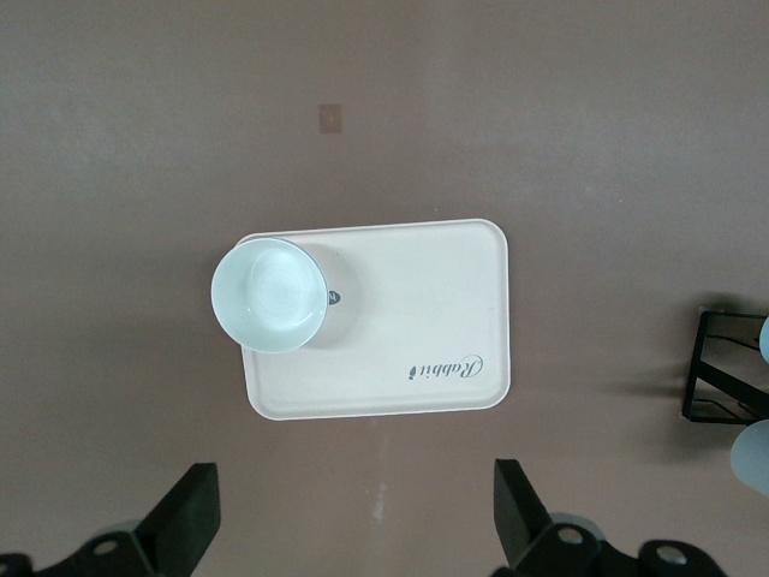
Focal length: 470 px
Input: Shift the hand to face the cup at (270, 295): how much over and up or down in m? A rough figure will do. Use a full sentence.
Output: Centering the claw on the cup at (270, 295) means moving it 0.12 m left and 0.03 m up.
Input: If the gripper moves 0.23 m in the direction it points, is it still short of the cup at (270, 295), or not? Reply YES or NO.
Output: YES
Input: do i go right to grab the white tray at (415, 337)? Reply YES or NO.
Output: YES
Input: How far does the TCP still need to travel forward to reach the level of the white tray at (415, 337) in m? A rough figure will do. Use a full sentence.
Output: The forward offset of the white tray at (415, 337) from the gripper's fingertips along the approach axis is 0.38 m.
